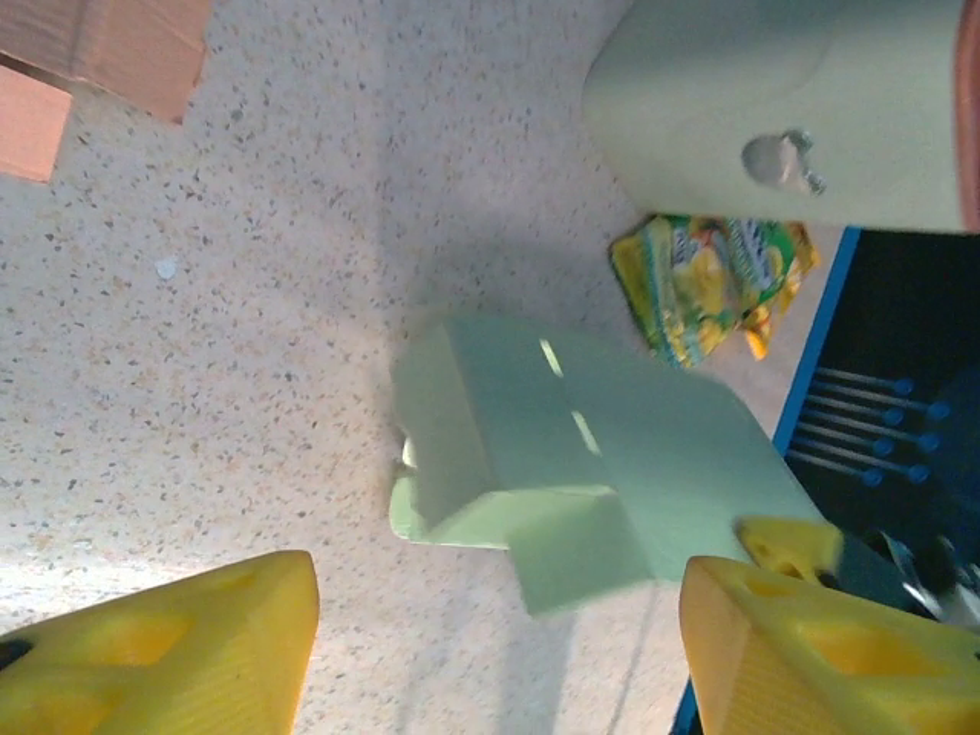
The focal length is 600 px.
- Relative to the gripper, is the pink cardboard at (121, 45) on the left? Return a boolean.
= True
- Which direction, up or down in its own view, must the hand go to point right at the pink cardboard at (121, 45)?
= up
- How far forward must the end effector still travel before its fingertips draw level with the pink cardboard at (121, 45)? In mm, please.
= 165
